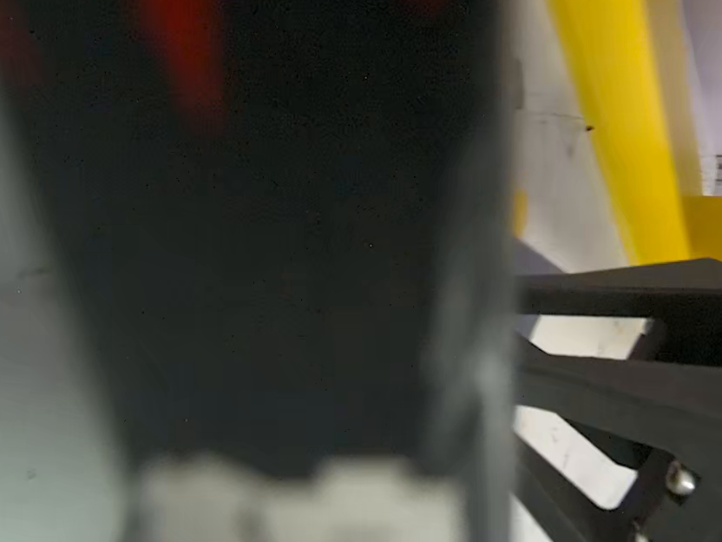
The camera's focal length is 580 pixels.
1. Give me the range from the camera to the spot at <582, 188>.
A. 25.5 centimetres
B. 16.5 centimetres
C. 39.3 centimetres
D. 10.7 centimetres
C
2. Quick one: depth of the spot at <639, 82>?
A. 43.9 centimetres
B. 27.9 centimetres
A
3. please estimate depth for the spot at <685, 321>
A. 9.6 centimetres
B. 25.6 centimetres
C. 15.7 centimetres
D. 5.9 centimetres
C
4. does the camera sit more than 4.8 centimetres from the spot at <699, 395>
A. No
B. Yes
B
